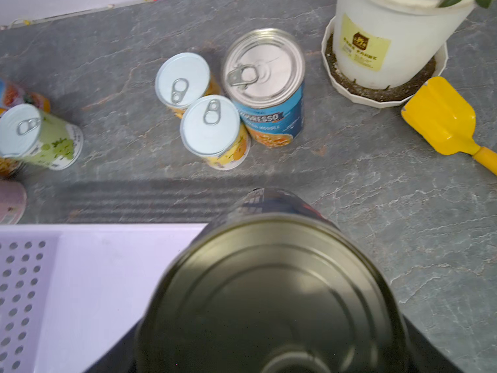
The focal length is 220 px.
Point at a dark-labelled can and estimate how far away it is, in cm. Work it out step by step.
Location: (263, 65)
Opposite edges: (224, 87), (303, 87)
Size in the image = 303 - 224 = 79 px
True size ≈ 7.9 cm
Depth = focal length × true size / size in the image = 220 × 7.9 / 79 = 22.0 cm
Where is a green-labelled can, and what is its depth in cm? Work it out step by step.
Location: (34, 137)
Opposite edges: (31, 162), (44, 112)
Size in the image = √((44 - 31)² + (162 - 112)²) = 52 px
True size ≈ 6.9 cm
Depth = focal length × true size / size in the image = 220 × 6.9 / 52 = 29.2 cm
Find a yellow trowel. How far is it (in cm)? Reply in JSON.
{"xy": [438, 113], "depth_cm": 28.3}
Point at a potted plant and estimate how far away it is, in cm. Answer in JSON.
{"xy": [396, 21], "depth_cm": 20.4}
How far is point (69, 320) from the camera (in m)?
0.296
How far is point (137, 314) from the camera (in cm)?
28.6
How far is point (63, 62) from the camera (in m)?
0.401
